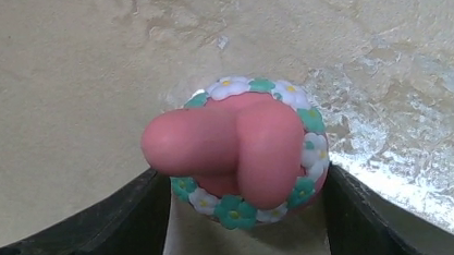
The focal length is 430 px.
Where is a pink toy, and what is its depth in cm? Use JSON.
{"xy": [242, 154], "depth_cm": 9.5}
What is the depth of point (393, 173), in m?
0.151
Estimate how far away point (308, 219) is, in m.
0.152
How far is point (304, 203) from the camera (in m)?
0.110
